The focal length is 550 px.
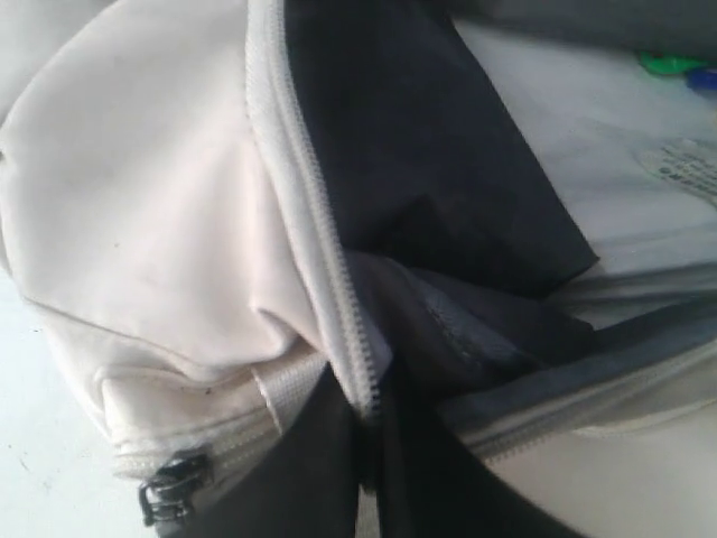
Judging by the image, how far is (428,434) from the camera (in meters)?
0.082

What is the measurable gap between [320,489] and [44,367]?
23.8 centimetres

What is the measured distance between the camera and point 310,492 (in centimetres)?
6.7

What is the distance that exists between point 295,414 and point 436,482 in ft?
0.130

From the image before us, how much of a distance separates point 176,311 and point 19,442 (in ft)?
0.616

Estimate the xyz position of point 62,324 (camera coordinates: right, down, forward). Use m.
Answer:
(-0.060, 0.016, 0.113)

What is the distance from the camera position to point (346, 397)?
93 millimetres

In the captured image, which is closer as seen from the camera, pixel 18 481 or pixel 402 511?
pixel 402 511

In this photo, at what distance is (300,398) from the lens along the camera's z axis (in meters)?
0.103

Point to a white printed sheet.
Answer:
[672, 168]

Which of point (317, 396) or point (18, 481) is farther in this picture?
point (18, 481)

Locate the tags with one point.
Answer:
(672,63)

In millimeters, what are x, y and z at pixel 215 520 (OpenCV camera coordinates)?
(-15, 30, 61)

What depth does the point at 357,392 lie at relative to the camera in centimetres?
9.4

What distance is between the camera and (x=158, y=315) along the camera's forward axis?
0.109 meters

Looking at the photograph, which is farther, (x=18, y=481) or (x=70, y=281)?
(x=18, y=481)

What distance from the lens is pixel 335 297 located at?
0.315 feet

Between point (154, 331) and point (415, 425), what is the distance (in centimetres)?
5.6

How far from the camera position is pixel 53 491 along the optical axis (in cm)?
23.1
